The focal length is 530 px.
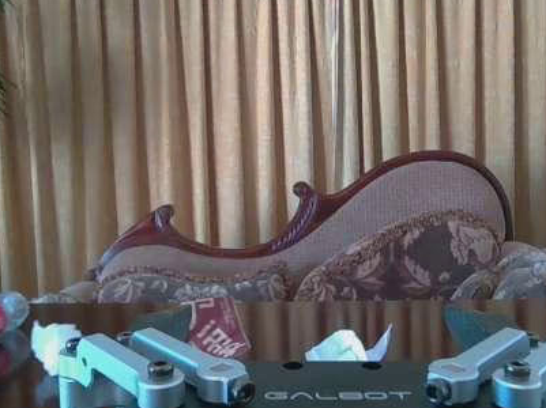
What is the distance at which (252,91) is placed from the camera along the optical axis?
2662mm

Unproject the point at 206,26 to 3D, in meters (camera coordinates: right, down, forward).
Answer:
(-0.333, -0.892, 2.665)

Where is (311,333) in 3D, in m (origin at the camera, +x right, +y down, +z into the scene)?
(0.055, 0.188, 0.771)

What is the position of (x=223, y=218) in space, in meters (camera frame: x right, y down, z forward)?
(-0.247, 0.072, 2.732)

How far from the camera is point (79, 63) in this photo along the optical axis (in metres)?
2.75

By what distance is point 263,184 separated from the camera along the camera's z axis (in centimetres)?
269.4

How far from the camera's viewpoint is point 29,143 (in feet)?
9.22

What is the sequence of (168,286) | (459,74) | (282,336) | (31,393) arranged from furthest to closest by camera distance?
(459,74) → (168,286) → (282,336) → (31,393)

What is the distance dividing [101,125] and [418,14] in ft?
5.58

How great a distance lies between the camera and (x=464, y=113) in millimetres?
2588

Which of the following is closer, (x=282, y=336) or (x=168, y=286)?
(x=282, y=336)

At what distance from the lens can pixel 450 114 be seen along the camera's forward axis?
2.60 meters

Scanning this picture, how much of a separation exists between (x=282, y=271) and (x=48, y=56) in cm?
175.5

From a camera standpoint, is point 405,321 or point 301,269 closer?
point 405,321

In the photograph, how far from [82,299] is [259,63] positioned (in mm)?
1399

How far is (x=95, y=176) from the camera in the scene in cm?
281.3

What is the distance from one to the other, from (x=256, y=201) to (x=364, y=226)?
81.2 cm

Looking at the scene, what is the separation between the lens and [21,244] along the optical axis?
2859 millimetres

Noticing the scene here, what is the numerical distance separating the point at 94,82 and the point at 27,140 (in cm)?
47.1

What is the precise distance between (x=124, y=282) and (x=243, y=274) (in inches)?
16.81

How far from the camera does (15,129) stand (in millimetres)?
2821

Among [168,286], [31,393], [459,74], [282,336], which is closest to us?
[31,393]
